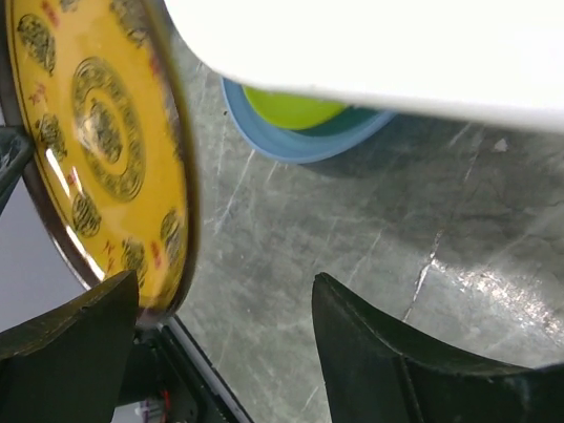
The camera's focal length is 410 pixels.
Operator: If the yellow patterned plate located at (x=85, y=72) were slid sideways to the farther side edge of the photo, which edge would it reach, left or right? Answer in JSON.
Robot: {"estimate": "right"}
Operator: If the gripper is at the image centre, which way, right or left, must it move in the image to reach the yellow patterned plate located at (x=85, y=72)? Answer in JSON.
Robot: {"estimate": "left"}
